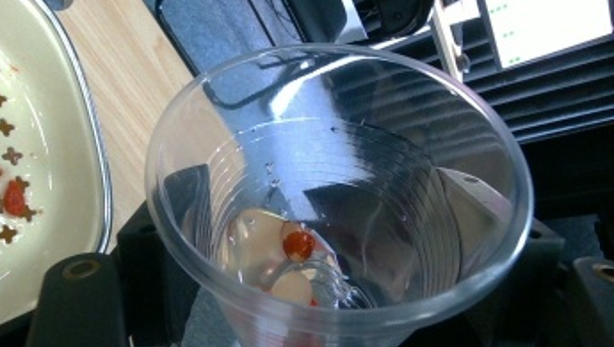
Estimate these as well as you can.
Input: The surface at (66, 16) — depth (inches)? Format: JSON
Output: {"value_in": 11.6}
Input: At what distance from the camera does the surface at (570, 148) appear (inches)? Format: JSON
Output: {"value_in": 56.2}
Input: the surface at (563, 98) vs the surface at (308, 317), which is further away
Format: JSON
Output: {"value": "surface at (563, 98)"}
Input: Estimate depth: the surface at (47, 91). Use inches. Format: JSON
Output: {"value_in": 6.3}
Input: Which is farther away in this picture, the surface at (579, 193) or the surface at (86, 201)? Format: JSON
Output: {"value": "surface at (579, 193)"}
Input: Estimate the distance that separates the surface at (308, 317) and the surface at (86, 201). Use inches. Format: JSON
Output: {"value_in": 5.5}
